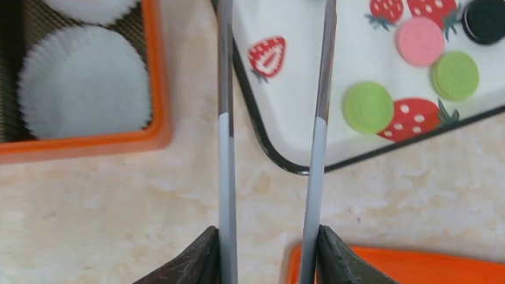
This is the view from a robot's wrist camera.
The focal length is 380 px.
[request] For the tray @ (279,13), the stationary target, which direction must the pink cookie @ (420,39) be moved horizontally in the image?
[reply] left
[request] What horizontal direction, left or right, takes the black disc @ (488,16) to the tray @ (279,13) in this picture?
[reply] left
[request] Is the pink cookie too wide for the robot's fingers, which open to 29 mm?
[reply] yes
